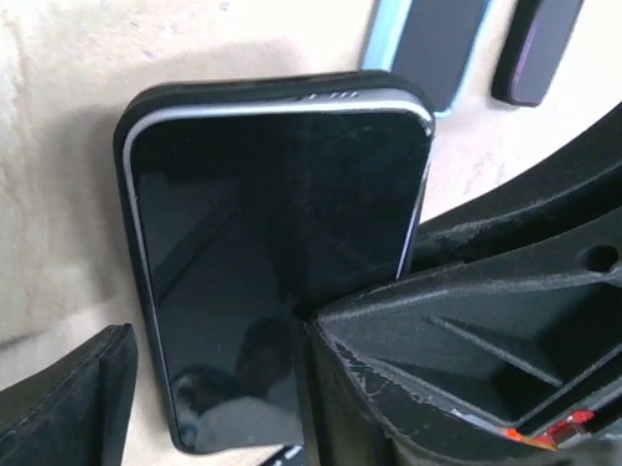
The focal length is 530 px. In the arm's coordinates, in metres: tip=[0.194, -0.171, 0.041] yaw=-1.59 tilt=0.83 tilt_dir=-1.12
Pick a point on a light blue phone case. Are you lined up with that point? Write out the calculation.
Light blue phone case: at (387, 15)
Spot straight below the gripper: (198, 320)
Error right in the image ~ 0.109 m
Error up in the image ~ 0.074 m
Image right, in the arm's axes = (cos(yaw), sin(yaw)) = (cos(-1.59), sin(-1.59)) = (-0.019, -1.000)
Image up, in the arm's axes = (-sin(yaw), cos(yaw)) = (1.000, -0.019)
Move = error right * image right + error up * image up = 0.109 * (-0.019, -1.000) + 0.074 * (1.000, -0.019) = (0.072, -0.110) m
New position = tip + move = (0.194, -0.171) + (0.072, -0.110) = (0.266, -0.281) m
Length of the move = sqrt(0.072**2 + (-0.110)**2) = 0.131 m
Lined up (within 0.02 m)? 0.131 >= 0.02, so no
